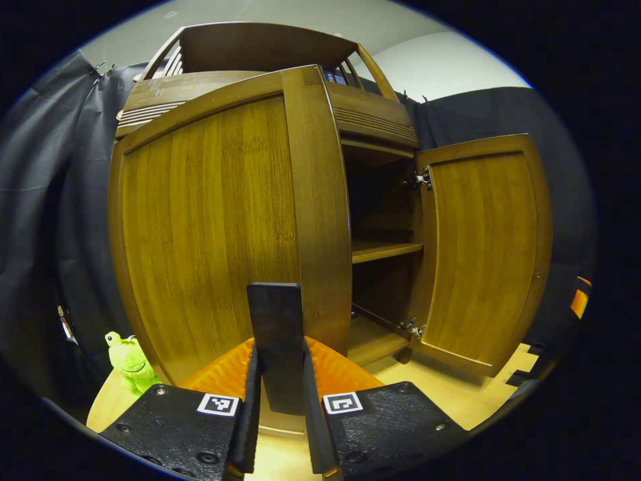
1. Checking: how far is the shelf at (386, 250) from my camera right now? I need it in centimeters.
About 35.3 centimeters.
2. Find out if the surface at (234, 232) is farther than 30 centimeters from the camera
No.
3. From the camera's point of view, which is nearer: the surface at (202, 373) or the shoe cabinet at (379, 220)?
The surface at (202, 373).
